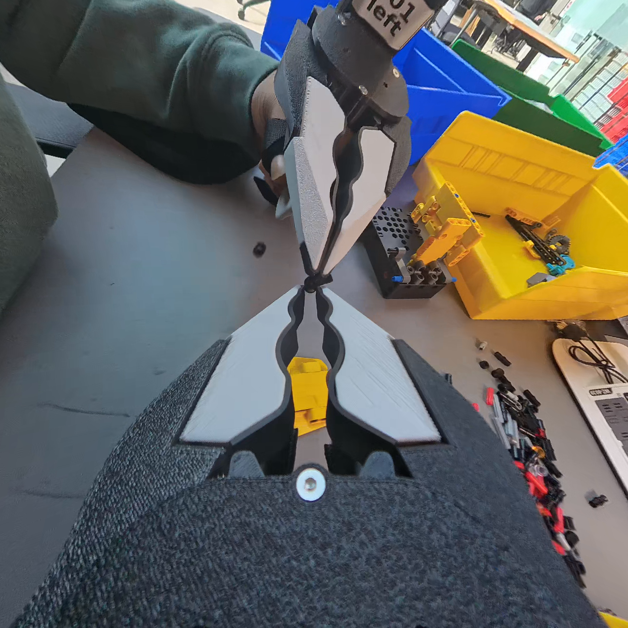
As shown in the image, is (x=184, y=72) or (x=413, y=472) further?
(x=184, y=72)

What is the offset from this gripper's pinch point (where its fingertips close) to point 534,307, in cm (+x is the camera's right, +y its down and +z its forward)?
(21.5, 0.9, 10.4)

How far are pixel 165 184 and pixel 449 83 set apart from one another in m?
0.478

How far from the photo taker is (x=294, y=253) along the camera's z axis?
0.244 metres

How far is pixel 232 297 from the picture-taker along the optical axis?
20.3 cm

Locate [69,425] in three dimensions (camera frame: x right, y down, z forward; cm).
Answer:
(-12.7, 5.8, 13.7)

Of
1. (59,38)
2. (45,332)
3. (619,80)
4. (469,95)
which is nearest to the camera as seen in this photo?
(45,332)

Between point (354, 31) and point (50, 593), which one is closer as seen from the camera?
point (50, 593)

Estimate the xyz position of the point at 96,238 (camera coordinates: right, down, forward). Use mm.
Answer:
(-158, -55, 191)

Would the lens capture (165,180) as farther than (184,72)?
Yes

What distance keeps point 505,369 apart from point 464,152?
25.5 cm

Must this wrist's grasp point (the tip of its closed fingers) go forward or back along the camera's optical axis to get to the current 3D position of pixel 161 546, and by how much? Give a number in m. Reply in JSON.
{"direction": "back", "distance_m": 0.109}

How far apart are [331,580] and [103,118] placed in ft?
1.145

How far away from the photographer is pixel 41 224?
0.159 meters

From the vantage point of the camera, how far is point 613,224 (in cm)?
36.3

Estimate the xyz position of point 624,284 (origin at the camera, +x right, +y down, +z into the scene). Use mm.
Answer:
(263, -25, 223)

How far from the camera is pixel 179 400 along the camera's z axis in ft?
0.239

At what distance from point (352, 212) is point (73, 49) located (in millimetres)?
264

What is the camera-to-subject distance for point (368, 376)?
8.0cm

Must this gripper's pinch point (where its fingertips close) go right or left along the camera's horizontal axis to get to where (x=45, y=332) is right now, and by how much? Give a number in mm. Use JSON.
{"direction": "left", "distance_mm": 156}

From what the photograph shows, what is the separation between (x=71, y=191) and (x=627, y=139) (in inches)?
209.07

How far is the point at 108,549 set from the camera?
1.83 inches

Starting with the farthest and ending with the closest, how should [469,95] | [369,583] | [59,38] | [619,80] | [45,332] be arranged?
1. [619,80]
2. [469,95]
3. [59,38]
4. [45,332]
5. [369,583]

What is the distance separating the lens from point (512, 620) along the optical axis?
0.037 m

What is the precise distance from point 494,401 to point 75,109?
18.12 inches

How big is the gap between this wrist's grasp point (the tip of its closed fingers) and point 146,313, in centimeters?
11.6

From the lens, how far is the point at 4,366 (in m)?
0.140
